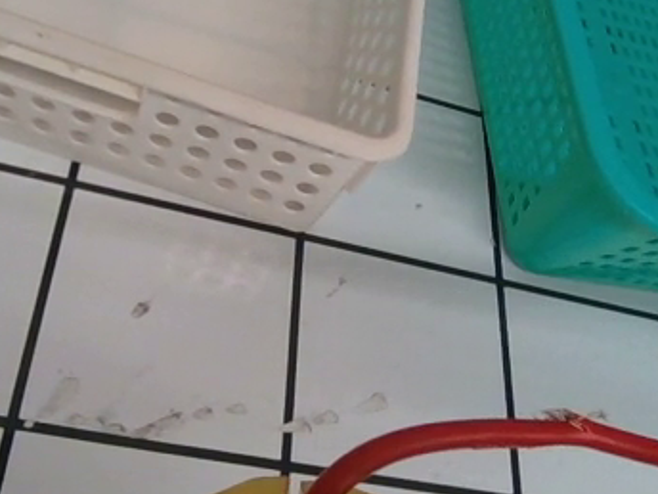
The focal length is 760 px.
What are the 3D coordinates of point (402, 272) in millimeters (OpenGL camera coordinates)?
(32, -12, -343)

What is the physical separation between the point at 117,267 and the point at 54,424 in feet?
0.216

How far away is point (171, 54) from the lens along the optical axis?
34.8 cm

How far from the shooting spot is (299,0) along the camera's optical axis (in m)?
0.396

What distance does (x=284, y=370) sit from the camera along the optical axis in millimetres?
300

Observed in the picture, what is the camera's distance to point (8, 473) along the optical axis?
0.245 meters

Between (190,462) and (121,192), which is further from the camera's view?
(121,192)

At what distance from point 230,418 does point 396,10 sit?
0.179 metres

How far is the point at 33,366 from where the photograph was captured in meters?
0.263

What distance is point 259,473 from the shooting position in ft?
0.909

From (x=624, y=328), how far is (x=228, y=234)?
0.200 meters

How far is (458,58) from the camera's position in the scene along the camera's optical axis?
42.5 cm

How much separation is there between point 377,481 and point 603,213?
0.132 meters

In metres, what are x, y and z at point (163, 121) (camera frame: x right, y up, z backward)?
(-0.060, 0.045, -0.268)

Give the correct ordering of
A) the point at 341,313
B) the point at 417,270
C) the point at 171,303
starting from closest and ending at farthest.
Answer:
1. the point at 171,303
2. the point at 341,313
3. the point at 417,270

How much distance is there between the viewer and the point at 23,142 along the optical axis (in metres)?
0.299
